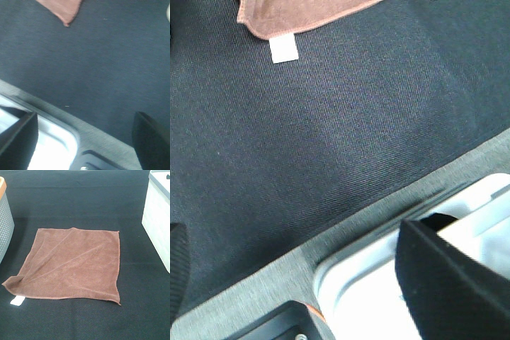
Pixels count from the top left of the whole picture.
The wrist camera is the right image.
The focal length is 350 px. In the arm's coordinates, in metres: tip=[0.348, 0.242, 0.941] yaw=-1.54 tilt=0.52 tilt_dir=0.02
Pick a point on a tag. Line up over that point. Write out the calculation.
Tag: at (284, 48)
Spot straight below the gripper: (284, 222)
Error right in the image ≈ -0.003 m
Error up in the image ≈ 0.175 m
Image right, in the arm's axes = (cos(yaw), sin(yaw)) = (cos(-1.54), sin(-1.54)) = (0.031, -1.000)
Image up, in the arm's axes = (-sin(yaw), cos(yaw)) = (1.000, 0.031)
Move = error right × image right + error up × image up = -0.003 × (0.031, -1.000) + 0.175 × (1.000, 0.031) = (0.175, 0.008) m
New position = tip + move = (0.348, 0.242) + (0.175, 0.008) = (0.523, 0.250) m
Length of the move = √(0.175² + 0.008²) = 0.175 m
Lined up to begin with (within 0.02 m)? 0.175 ≥ 0.02, so no
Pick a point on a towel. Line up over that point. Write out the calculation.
Towel: at (293, 14)
Spot straight below the gripper: (284, 222)
Error right in the image ≈ 0.006 m
Error up in the image ≈ 0.212 m
Image right, in the arm's axes = (cos(yaw), sin(yaw)) = (cos(-1.54), sin(-1.54)) = (0.031, -1.000)
Image up, in the arm's axes = (-sin(yaw), cos(yaw)) = (1.000, 0.031)
Move = error right × image right + error up × image up = 0.006 × (0.031, -1.000) + 0.212 × (1.000, 0.031) = (0.212, 0.001) m
New position = tip + move = (0.348, 0.242) + (0.212, 0.001) = (0.560, 0.243) m
Length of the move = √(0.212² + 0.001²) = 0.212 m
Lined up to begin with (within 0.02 m)? 0.212 ≥ 0.02, so no
